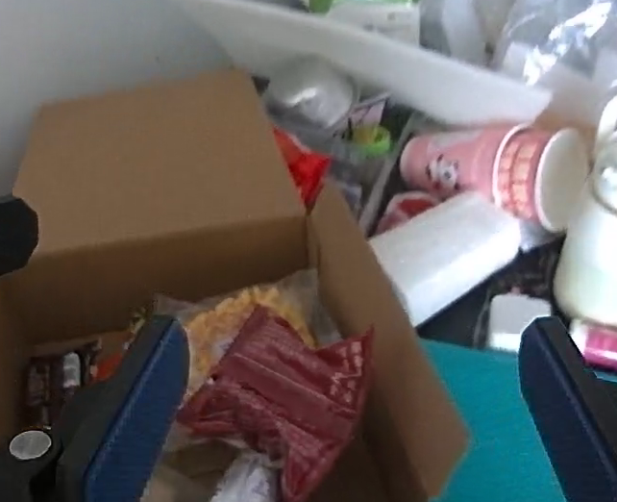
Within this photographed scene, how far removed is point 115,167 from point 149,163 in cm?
2.9

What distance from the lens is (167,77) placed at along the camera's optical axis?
77.8 cm

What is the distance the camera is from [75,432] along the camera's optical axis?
0.281ft

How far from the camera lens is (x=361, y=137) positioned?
0.585 meters

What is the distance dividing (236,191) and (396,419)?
0.720 feet

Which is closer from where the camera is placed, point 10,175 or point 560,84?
point 560,84

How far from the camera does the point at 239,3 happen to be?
46.9 centimetres

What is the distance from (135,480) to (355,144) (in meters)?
0.492

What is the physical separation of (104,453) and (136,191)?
14.97 inches

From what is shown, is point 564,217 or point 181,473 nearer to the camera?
point 181,473

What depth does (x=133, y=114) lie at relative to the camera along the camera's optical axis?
0.536 m

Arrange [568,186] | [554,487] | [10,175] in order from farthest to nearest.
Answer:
1. [10,175]
2. [568,186]
3. [554,487]

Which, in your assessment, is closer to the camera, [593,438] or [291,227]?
[593,438]

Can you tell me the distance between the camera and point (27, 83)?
0.557m

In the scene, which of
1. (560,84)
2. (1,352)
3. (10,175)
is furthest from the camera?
(10,175)

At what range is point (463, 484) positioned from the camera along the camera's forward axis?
34.7 cm

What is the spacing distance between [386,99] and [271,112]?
123 millimetres

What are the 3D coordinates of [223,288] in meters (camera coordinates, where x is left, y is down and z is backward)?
(0.065, 0.029, -0.448)

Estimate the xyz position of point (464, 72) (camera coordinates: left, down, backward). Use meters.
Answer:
(-0.125, -0.142, -0.448)

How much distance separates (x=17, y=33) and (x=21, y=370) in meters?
0.344

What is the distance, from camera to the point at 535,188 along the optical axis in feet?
1.456

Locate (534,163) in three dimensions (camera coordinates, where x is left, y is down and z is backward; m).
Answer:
(-0.181, -0.068, -0.446)

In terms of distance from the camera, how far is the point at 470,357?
42.2 centimetres
